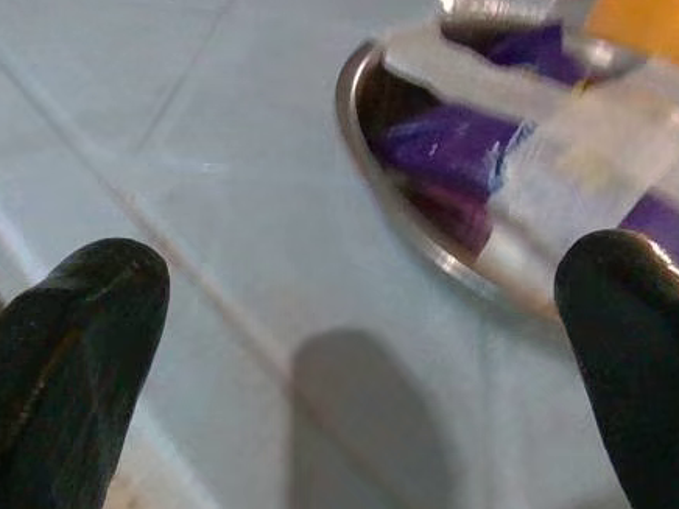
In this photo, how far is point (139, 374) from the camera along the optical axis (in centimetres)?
9.4

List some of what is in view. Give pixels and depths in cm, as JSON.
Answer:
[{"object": "bowl", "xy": [360, 161], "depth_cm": 18.9}]

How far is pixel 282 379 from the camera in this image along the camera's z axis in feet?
0.515

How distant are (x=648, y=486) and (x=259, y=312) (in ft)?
0.358

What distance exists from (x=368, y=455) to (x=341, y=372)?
0.075ft

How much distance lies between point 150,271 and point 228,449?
0.199ft

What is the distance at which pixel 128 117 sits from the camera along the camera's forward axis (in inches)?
9.17

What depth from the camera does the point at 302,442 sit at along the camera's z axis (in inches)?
5.72

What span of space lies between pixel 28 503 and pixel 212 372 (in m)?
0.094

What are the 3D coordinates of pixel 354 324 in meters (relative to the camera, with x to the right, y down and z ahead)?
(0.004, 0.019, 0.173)

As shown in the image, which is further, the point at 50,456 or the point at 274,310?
the point at 274,310

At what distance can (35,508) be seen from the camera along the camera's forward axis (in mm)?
62

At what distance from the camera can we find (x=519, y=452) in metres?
0.152

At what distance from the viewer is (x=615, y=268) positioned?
90 millimetres

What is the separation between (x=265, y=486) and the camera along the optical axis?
0.447 feet

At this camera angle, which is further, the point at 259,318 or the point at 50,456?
the point at 259,318

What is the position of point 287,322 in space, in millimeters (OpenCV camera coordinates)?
(-14, 18, 170)
